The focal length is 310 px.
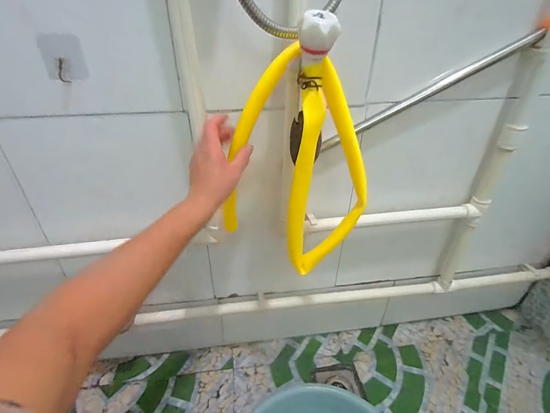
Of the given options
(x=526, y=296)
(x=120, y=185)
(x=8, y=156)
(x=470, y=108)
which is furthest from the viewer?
(x=526, y=296)

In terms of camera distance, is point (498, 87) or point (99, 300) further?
point (498, 87)

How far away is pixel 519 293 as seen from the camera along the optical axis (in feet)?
3.07

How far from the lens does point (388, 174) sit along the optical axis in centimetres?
63.4

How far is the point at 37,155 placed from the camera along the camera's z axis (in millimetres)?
541

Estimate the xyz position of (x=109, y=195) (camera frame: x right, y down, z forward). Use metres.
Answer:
(-0.356, -0.024, 0.665)

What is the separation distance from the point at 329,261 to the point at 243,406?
15.69 inches

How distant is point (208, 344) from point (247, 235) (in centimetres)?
40.2

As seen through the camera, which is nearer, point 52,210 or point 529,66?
point 529,66

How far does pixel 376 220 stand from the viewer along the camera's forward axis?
0.68 meters

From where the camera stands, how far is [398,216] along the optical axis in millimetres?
678

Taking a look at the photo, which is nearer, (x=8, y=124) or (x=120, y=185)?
(x=8, y=124)

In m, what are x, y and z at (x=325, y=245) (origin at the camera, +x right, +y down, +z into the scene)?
(0.080, 0.062, 0.501)

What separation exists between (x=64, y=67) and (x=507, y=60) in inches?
27.17

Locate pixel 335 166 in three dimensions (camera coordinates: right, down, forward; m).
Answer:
(0.112, -0.074, 0.581)

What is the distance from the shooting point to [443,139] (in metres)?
0.60

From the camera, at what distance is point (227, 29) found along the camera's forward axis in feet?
1.43

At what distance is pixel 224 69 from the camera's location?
1.549ft

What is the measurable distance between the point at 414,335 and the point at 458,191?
46.2 centimetres

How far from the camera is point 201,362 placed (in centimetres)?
81.7

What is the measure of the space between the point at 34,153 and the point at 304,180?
0.47m

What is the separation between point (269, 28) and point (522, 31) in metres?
0.42

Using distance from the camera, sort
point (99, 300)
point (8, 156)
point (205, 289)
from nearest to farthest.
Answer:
point (99, 300) < point (8, 156) < point (205, 289)
